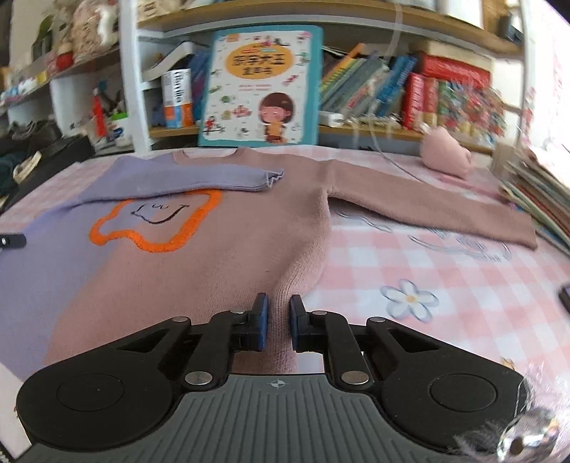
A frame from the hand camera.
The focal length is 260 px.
Q: Depth to point (x=237, y=180), please.
a: 32.6 cm b: 66.1 cm
A: a
Q: In this photo, does point (x=461, y=270) lie less than 10 cm from the point the shot was taken from?
a: No b: Yes
A: a
Q: Quick one: depth of point (x=114, y=183)?
a: 33.7 cm b: 62.7 cm c: 116.5 cm d: 18.1 cm
A: a
Q: Please report the distance between the lens and point (x=363, y=171).
a: 34.5 cm b: 59.1 cm
A: a
